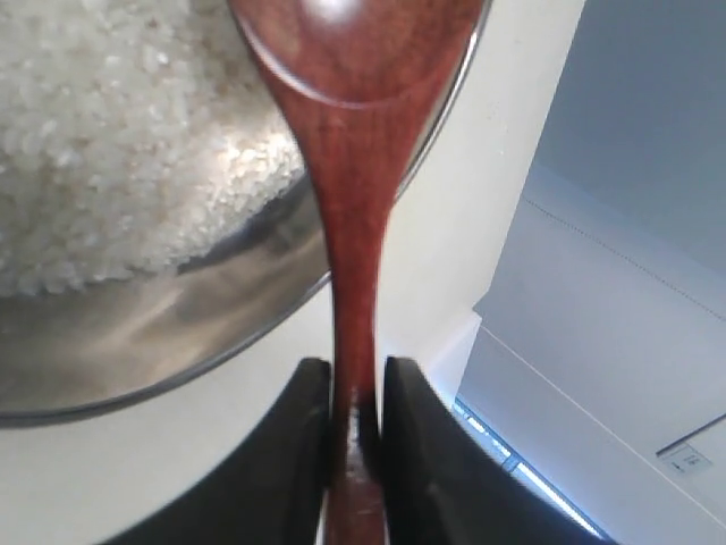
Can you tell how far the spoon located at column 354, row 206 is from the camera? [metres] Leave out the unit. 0.094
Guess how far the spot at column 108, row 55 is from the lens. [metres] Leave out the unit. 0.098
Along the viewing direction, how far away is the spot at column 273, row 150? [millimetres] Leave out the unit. 142
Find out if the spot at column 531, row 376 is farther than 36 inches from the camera Yep.
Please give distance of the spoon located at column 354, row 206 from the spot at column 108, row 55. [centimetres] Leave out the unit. 5.0
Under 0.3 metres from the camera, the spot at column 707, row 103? Nope.
